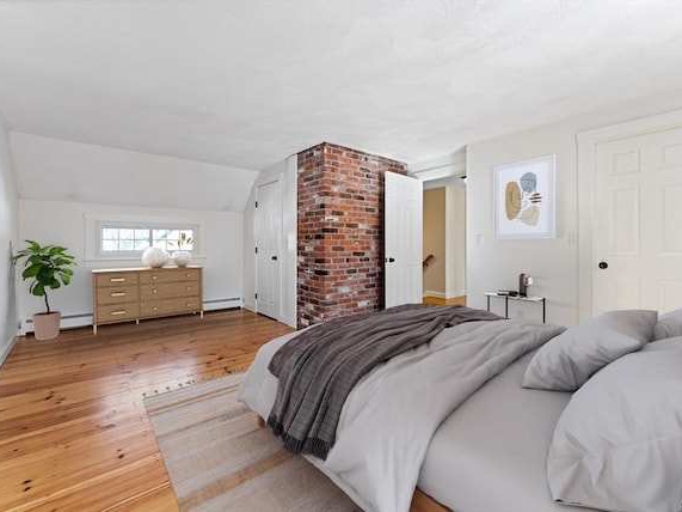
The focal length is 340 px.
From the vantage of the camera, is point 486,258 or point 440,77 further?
point 486,258

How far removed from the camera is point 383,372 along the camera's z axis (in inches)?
54.3

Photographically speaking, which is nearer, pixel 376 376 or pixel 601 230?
pixel 376 376

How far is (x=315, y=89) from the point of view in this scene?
2.61 meters

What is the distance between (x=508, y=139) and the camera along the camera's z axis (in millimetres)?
3704

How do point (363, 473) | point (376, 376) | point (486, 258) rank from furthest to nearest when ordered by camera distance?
1. point (486, 258)
2. point (376, 376)
3. point (363, 473)

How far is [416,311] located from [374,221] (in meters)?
2.32

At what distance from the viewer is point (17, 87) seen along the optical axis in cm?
254

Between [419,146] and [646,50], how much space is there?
2123 millimetres

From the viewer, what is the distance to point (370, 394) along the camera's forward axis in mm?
1270

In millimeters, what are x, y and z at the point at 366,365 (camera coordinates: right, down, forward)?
(102, 456, 1417)

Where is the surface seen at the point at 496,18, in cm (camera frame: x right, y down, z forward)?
(83, -127, 184)

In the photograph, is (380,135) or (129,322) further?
(129,322)

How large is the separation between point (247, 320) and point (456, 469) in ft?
13.9

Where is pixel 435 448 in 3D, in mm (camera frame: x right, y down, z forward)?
(290, 593, 1059)

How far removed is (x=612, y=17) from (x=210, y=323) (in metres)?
4.78

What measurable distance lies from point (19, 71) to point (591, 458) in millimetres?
3680

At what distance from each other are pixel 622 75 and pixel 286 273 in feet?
12.5

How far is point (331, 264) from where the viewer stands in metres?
3.96

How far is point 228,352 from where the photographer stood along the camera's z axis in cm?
342

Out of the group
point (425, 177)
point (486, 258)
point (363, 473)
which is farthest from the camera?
point (425, 177)

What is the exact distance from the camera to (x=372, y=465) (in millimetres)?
1092

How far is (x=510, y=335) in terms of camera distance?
173cm
